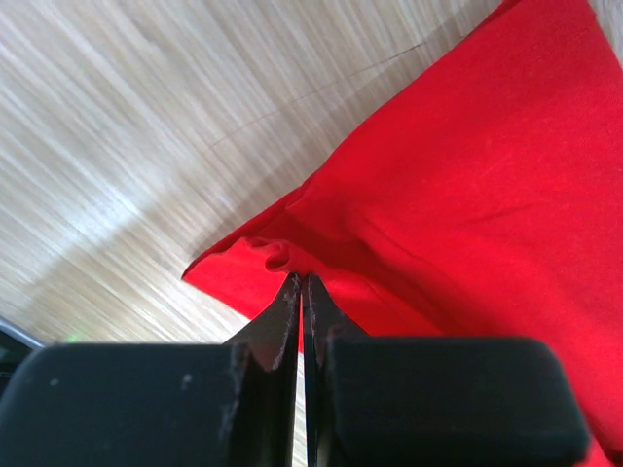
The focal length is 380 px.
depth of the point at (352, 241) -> 19.5 cm.
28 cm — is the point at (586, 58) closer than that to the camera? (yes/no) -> Yes.
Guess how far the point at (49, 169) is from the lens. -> 19.8 cm.
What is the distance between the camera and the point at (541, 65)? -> 14.1 cm.
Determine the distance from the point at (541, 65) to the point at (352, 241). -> 10.8 cm.
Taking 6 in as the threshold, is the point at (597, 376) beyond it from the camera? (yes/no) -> Yes.
